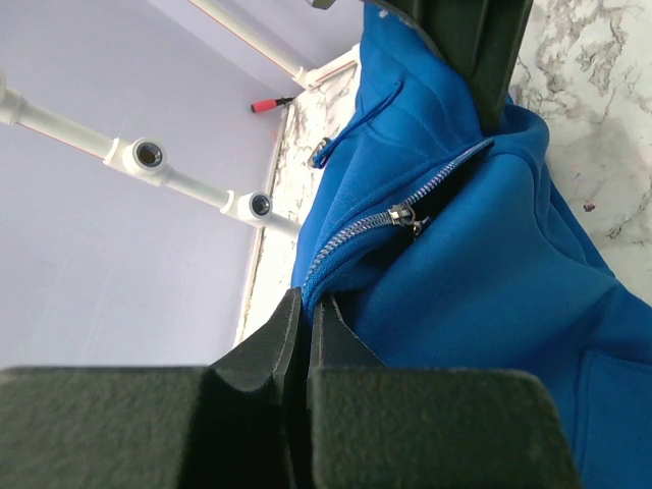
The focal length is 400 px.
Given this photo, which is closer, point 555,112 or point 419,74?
point 419,74

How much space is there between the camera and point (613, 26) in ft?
1.334

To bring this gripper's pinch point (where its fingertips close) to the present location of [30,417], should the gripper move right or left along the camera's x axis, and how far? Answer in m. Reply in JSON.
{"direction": "left", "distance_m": 0.017}

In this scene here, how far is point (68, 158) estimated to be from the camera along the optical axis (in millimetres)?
625

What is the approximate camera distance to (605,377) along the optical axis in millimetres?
270

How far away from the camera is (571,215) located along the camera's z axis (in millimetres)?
347

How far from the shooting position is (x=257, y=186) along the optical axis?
2.863ft

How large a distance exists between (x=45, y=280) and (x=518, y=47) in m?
0.646

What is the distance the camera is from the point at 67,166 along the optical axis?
62.2cm

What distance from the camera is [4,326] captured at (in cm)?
53.2

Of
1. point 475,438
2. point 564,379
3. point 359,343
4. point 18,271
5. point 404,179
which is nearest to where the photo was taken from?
point 475,438

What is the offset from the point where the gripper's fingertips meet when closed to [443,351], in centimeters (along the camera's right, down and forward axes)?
(5.9, 2.8, 3.2)

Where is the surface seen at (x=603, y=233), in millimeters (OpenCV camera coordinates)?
(241, -14, 347)

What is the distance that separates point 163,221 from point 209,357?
0.846 feet

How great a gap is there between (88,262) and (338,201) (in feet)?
1.909

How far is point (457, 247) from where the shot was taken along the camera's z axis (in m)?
0.180

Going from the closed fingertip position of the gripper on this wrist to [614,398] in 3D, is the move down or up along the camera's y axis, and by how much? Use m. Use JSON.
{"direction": "down", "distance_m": 0.081}

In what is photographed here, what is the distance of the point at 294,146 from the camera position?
2.752 feet

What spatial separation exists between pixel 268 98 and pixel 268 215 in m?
0.506

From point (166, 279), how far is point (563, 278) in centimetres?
62.2

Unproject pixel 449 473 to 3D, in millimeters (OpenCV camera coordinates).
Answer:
(9, 17, 29)

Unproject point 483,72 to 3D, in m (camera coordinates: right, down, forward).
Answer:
(0.097, -0.111, 0.248)

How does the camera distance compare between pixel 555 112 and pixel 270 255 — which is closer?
pixel 555 112

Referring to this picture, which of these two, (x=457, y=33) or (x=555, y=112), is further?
(x=555, y=112)

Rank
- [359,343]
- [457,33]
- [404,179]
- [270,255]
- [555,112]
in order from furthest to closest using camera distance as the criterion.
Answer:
[270,255], [555,112], [457,33], [404,179], [359,343]

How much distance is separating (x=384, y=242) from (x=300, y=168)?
641mm

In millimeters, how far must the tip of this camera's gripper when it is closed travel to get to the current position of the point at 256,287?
626
